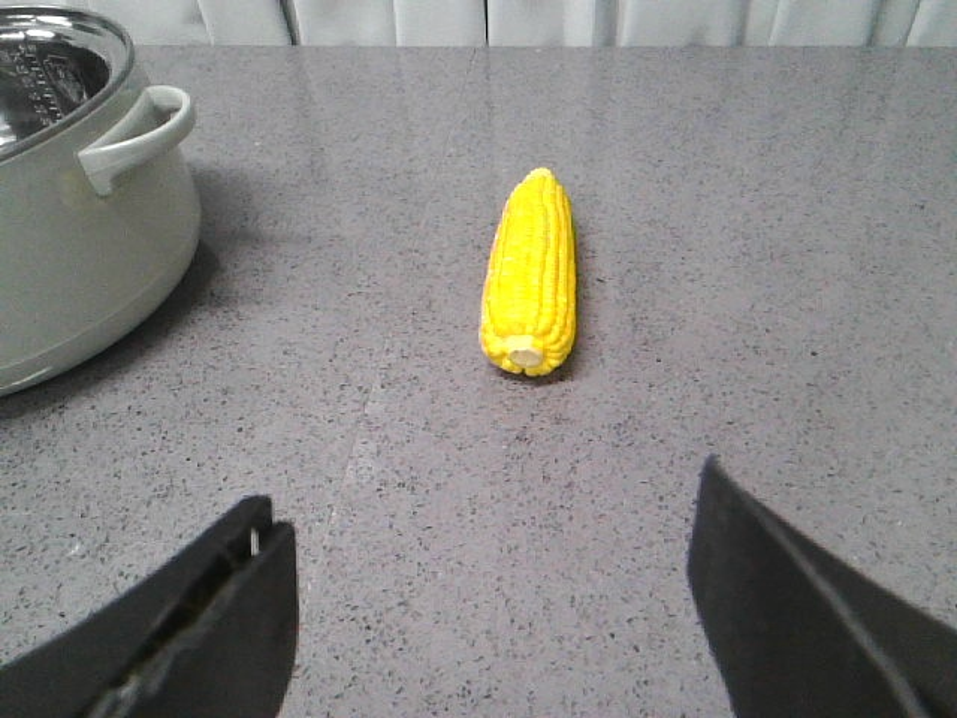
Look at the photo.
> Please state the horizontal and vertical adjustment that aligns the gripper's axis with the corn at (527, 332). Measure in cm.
2.2 to the right, 5.7 down
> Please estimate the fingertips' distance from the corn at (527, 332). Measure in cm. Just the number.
26.3
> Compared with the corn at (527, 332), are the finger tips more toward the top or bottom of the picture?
bottom
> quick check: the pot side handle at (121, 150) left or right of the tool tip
left
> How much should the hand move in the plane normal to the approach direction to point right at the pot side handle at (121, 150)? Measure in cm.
17.4 to the left, 3.2 up
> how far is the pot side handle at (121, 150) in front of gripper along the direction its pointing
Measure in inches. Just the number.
10.5
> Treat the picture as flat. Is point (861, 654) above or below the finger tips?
below
